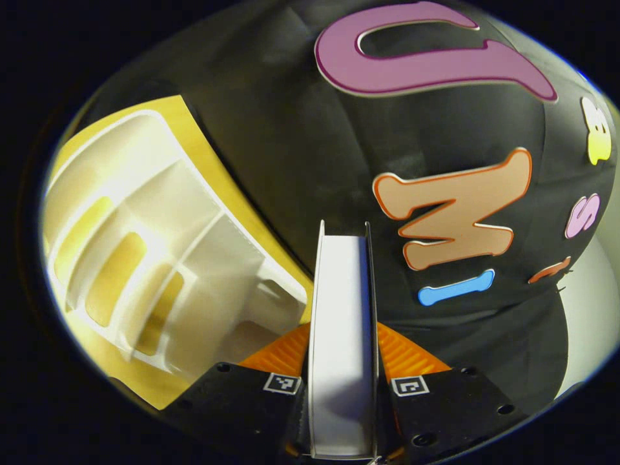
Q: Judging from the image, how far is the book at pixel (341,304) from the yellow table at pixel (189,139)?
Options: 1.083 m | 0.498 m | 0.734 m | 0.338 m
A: 0.498 m
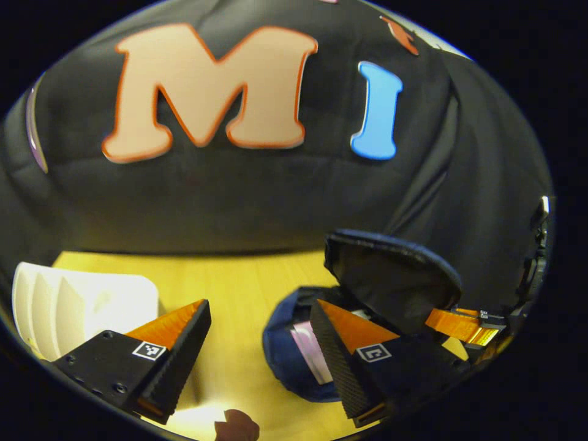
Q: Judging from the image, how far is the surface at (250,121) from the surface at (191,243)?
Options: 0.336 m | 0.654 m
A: 0.336 m
